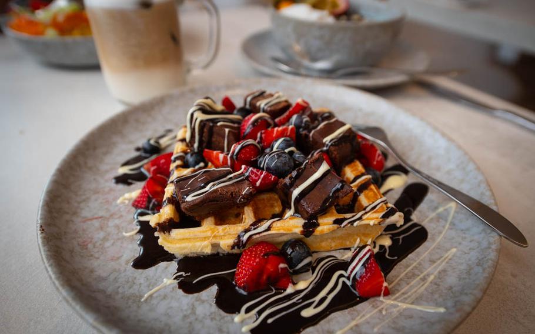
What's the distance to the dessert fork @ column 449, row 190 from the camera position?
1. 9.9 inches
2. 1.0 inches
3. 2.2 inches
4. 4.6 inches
1
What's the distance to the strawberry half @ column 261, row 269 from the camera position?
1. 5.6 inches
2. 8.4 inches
2
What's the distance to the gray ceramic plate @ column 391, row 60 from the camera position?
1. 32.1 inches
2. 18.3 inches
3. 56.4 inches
2
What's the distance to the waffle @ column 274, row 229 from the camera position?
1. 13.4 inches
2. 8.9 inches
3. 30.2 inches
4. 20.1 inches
2
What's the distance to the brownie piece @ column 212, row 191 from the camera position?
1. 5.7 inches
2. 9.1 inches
2
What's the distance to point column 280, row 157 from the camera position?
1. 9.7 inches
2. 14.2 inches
1
